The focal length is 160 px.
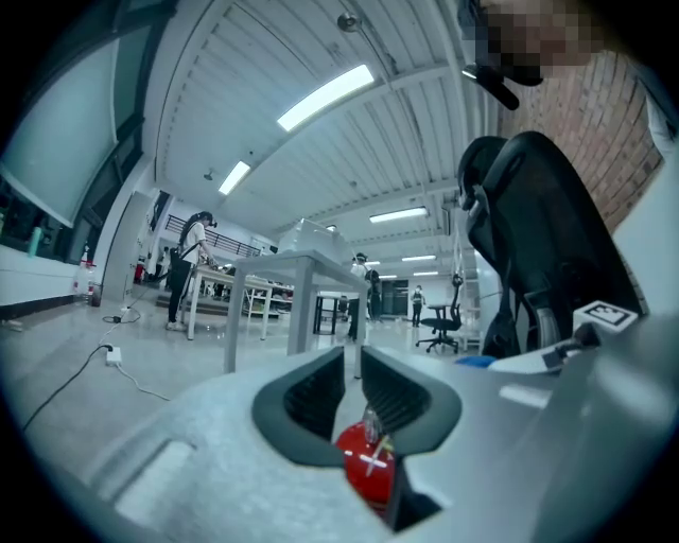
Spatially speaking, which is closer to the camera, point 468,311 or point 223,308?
point 468,311

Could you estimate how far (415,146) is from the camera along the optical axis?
6.132 feet

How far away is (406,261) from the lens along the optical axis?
4418 millimetres

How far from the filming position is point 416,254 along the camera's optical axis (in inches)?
183.30

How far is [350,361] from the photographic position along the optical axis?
143.5cm

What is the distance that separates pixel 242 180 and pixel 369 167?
231.5 cm

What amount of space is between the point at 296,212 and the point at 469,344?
431.1 centimetres

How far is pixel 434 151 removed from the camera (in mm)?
1857

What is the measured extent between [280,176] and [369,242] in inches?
120.34

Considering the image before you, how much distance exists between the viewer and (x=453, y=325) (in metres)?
1.844

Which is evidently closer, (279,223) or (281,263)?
(281,263)

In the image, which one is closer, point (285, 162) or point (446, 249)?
point (285, 162)

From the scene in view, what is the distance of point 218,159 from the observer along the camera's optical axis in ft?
6.754

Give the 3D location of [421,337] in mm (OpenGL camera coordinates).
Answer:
(1288, -1158, -2527)

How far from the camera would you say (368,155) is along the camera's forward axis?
2.145 m

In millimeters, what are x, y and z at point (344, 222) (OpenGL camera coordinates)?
(-80, 1267, -4028)

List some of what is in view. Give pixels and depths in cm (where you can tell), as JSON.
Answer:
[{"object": "office chair", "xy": [441, 323], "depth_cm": 195.4}, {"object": "white table", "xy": [286, 280], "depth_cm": 104.6}, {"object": "extinguisher", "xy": [368, 469]}]

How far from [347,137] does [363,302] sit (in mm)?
2236
